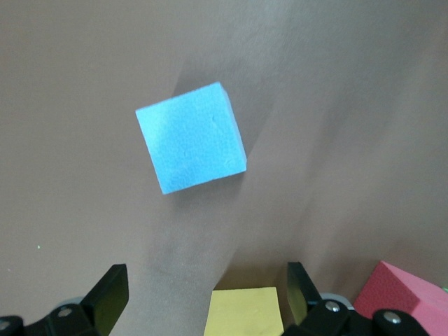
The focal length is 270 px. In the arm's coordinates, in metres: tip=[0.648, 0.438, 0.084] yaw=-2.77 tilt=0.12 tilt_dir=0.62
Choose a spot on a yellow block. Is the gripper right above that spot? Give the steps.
Yellow block: at (239, 311)
Where the gripper would land: (223, 221)
Offset right in the picture ≈ 0.016 m
Offset up in the picture ≈ -0.066 m
Picture right, in the arm's axes = (cos(yaw), sin(yaw)) = (cos(-2.77), sin(-2.77)) = (-0.932, -0.363)
Picture up, in the arm's axes = (-sin(yaw), cos(yaw)) = (0.363, -0.932)
Move = offset right × picture right + offset up × picture up = 0.016 × (-0.932, -0.363) + (-0.066) × (0.363, -0.932) = (-0.039, 0.056) m
Target = tip + move = (0.648, 0.438) + (-0.039, 0.056) = (0.609, 0.494) m
Length of the move = √((-0.039)² + 0.056²) = 0.068 m
Lined up (within 0.02 m)? 0.068 ≥ 0.02, so no
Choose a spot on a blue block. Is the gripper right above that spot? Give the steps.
Blue block: at (190, 132)
Where the gripper would land: (223, 221)
Offset right in the picture ≈ -0.015 m
Offset up in the picture ≈ 0.081 m
Picture right, in the arm's axes = (cos(yaw), sin(yaw)) = (cos(-2.77), sin(-2.77)) = (-0.932, -0.363)
Picture up, in the arm's axes = (-sin(yaw), cos(yaw)) = (0.363, -0.932)
Move = offset right × picture right + offset up × picture up = -0.015 × (-0.932, -0.363) + 0.081 × (0.363, -0.932) = (0.043, -0.070) m
Target = tip + move = (0.648, 0.438) + (0.043, -0.070) = (0.691, 0.368) m
Length of the move = √(0.043² + (-0.070)²) = 0.082 m
Lined up (within 0.02 m)? 0.082 ≥ 0.02, so no
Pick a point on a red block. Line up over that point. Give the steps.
Red block: at (390, 288)
Where the gripper would land: (223, 221)
Offset right in the picture ≈ 0.134 m
Offset up in the picture ≈ -0.042 m
Picture right, in the arm's axes = (cos(yaw), sin(yaw)) = (cos(-2.77), sin(-2.77)) = (-0.932, -0.363)
Picture up, in the arm's axes = (-sin(yaw), cos(yaw)) = (0.363, -0.932)
Move = offset right × picture right + offset up × picture up = 0.134 × (-0.932, -0.363) + (-0.042) × (0.363, -0.932) = (-0.140, -0.009) m
Target = tip + move = (0.648, 0.438) + (-0.140, -0.009) = (0.508, 0.429) m
Length of the move = √((-0.140)² + (-0.009)²) = 0.140 m
Lined up before moving (within 0.02 m)? 0.140 ≥ 0.02, so no
